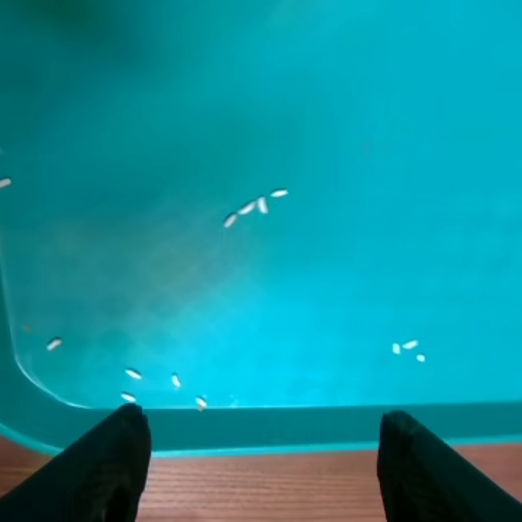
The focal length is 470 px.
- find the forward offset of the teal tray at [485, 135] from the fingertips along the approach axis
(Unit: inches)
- Around 3.6 in to go.
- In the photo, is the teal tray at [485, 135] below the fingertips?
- No.
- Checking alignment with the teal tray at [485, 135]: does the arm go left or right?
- My answer: right.
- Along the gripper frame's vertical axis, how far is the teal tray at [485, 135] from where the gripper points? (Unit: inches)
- You'd move 1.6 in up.
